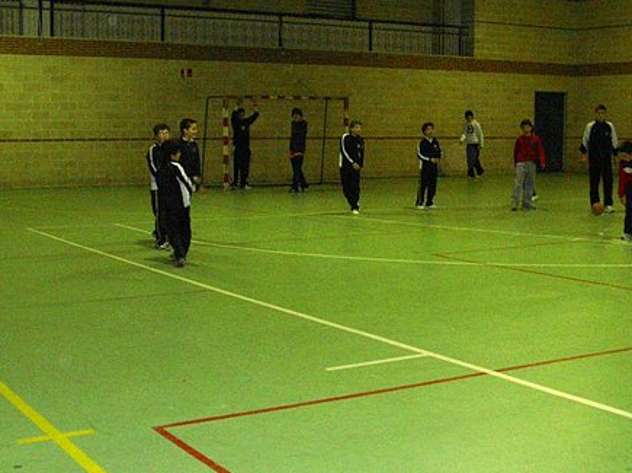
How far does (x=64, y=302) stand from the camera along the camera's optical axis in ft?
31.7

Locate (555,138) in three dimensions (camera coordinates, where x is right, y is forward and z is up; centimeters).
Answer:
(833, 3385, 340)

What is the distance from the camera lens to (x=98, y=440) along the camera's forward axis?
17.9 ft

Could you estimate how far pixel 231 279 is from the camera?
1105cm

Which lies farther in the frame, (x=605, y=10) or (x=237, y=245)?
(x=605, y=10)

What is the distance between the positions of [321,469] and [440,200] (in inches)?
671

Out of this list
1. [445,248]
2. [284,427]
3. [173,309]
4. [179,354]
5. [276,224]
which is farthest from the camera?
[276,224]

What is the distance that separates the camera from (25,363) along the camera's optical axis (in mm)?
7249

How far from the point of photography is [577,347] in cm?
766

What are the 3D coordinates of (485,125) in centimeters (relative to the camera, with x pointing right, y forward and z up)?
(552, 3167, 361)

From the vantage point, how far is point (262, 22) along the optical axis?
1132 inches

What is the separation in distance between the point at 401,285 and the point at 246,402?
184 inches

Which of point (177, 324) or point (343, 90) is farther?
point (343, 90)

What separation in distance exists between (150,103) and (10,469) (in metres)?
22.0

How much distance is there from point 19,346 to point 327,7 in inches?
964

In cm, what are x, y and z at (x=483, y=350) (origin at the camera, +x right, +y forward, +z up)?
(129, 760, -88)

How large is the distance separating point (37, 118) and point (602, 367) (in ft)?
67.6

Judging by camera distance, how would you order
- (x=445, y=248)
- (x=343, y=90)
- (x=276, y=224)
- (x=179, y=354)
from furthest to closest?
(x=343, y=90), (x=276, y=224), (x=445, y=248), (x=179, y=354)

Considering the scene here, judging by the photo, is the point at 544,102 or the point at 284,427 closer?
the point at 284,427

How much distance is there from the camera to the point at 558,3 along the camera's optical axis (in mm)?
32654

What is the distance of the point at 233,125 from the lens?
24679 mm

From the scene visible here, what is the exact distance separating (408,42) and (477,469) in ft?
90.6

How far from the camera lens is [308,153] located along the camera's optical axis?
29063 millimetres
